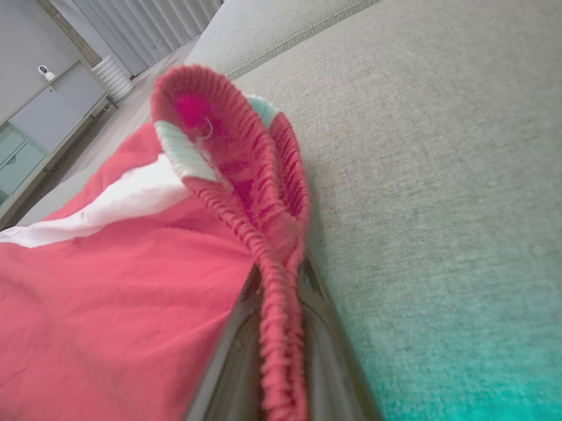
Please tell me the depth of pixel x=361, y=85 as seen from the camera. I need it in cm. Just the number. 16.3
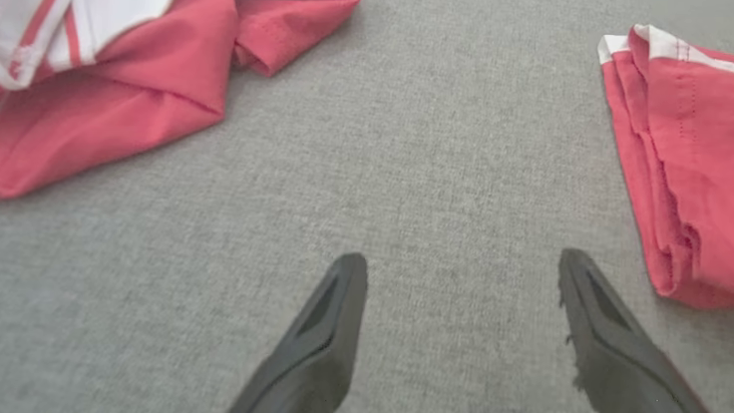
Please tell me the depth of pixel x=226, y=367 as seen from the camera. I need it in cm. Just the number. 14.3
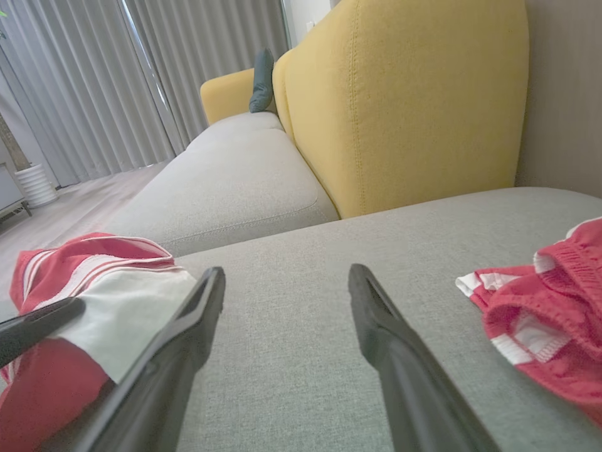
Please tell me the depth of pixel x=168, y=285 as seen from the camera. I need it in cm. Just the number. 25.2
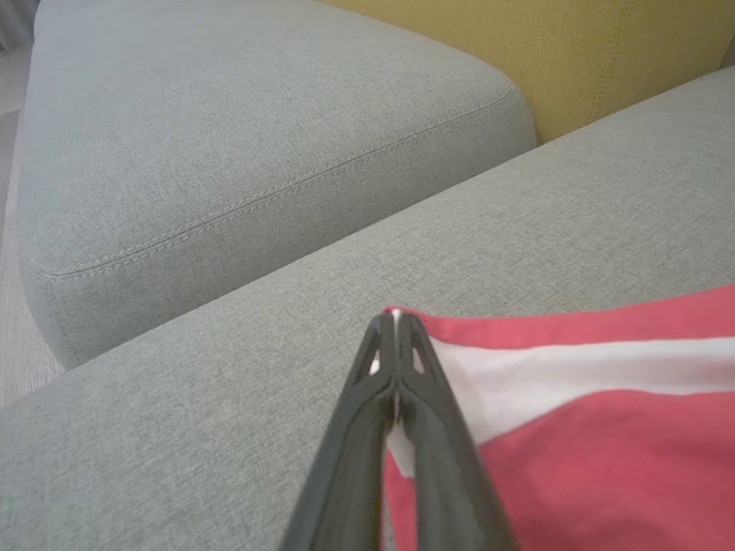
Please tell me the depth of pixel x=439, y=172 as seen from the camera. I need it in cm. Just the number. 39.3
